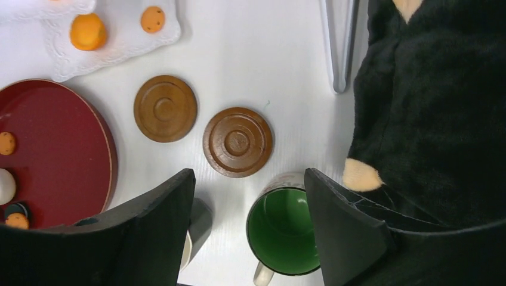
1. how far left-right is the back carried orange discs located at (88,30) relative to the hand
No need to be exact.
left by 26 cm
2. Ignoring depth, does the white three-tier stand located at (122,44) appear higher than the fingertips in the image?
yes
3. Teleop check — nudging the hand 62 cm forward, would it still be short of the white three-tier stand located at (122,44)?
no
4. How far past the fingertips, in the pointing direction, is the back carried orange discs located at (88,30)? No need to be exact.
32 cm
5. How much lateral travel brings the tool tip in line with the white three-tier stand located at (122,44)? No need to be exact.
left by 22 cm
